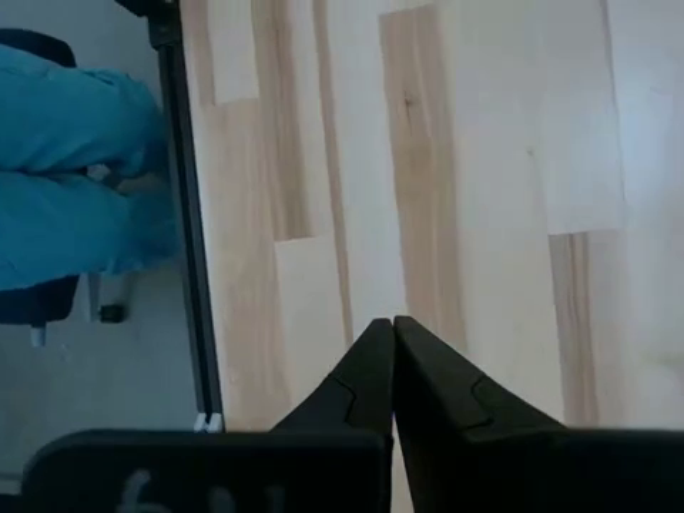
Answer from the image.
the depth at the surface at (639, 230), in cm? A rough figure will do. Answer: 27 cm.
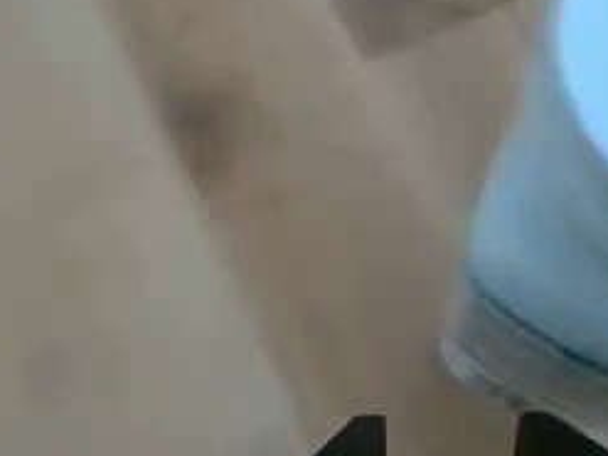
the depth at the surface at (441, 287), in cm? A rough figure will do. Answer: 15 cm.
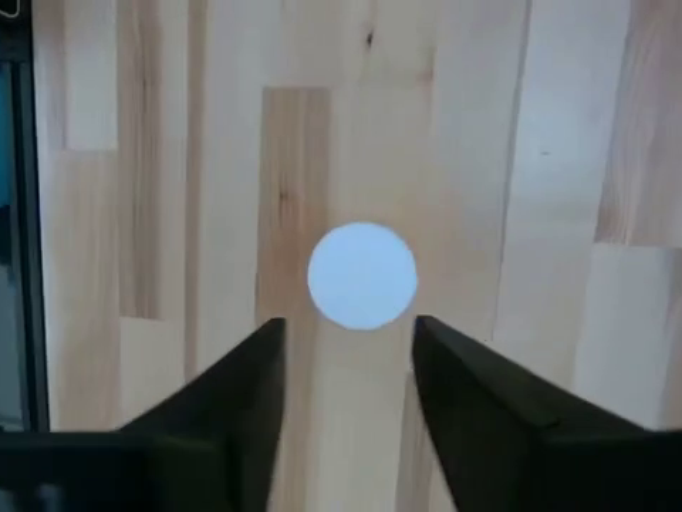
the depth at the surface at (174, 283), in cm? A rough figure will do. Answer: 27 cm.
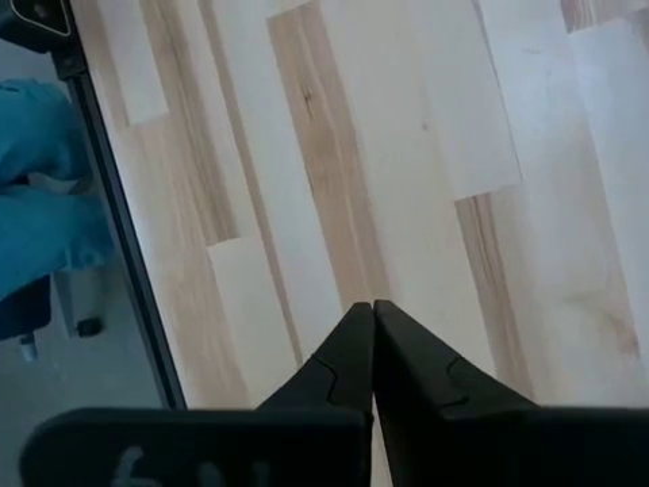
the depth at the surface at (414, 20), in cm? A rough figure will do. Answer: 28 cm.
